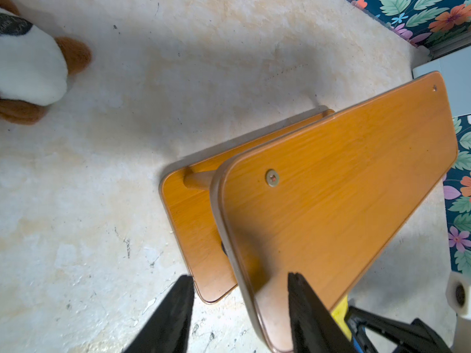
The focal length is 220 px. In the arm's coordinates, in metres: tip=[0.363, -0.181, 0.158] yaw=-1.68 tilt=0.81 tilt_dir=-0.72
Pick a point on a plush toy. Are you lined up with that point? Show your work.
Plush toy: at (8, 66)
Spot straight below the gripper: (244, 284)
Offset right in the image ≈ -0.119 m
Offset up in the image ≈ 0.118 m
Image right, in the arm's axes = (cos(yaw), sin(yaw)) = (cos(-1.68), sin(-1.68)) = (-0.109, -0.994)
Image up, in the arm's axes = (-sin(yaw), cos(yaw)) = (0.994, -0.109)
Move = offset right × image right + offset up × image up = -0.119 × (-0.109, -0.994) + 0.118 × (0.994, -0.109) = (0.130, 0.105) m
Target = tip + move = (0.363, -0.181) + (0.130, 0.105) = (0.493, -0.076) m
Distance to move = √(0.130² + 0.105²) = 0.167 m
Lined up (within 0.02 m)? 0.167 ≥ 0.02, so no
